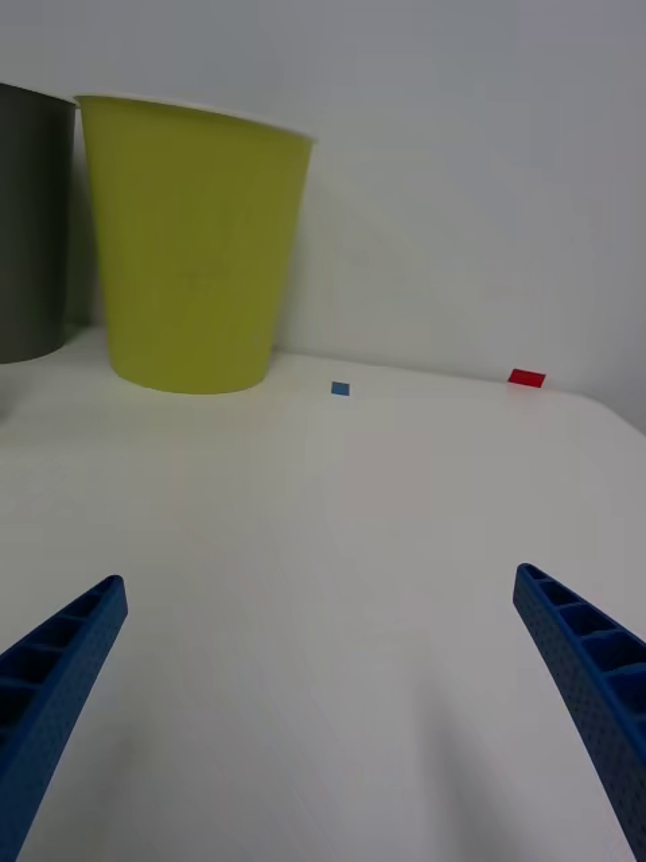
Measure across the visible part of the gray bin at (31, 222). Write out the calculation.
True size ≈ 22.5 cm
Edges: (37, 93), (37, 356)
Size in pixels = 356 - 93 = 263 px
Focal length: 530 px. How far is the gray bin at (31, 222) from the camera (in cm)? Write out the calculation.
Depth = focal length * true size / size in pixels = 530 * 22.5 / 263 = 45.3 cm
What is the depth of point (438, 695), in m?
0.226
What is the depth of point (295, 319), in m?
0.640
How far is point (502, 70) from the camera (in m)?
0.519
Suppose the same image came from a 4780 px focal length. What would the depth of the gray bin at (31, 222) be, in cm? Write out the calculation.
Depth = focal length * true size / size in pixels = 4780 * 22.5 / 263 = 408.9 cm
